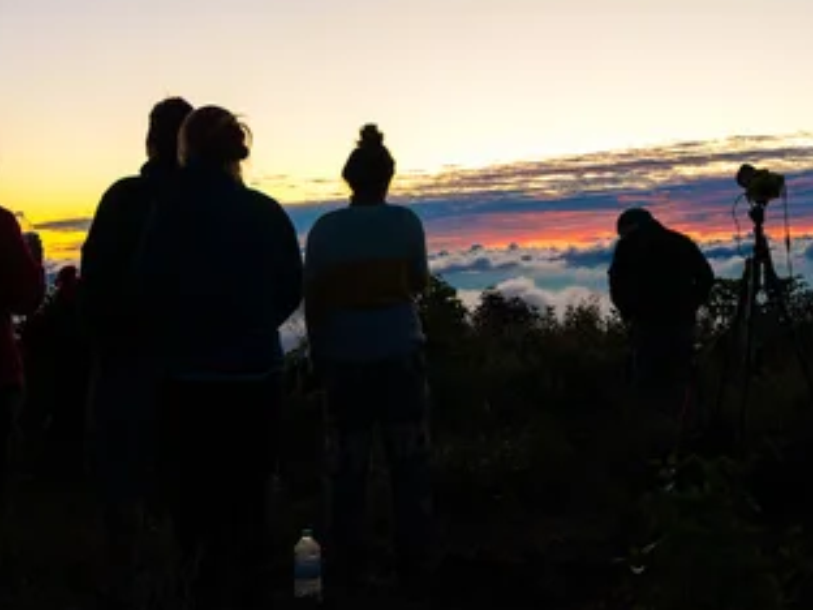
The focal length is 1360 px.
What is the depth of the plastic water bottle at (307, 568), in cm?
680.5
